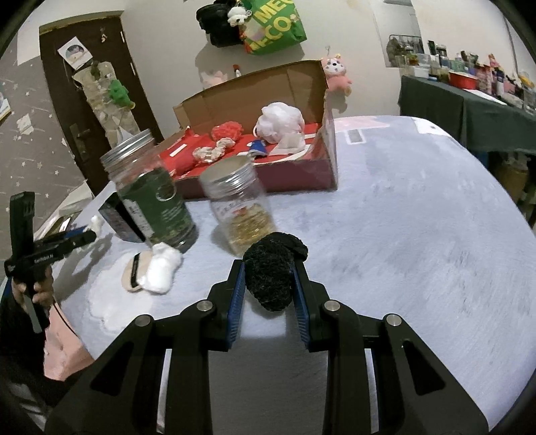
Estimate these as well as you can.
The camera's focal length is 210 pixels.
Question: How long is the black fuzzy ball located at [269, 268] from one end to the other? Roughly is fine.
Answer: 4 centimetres.

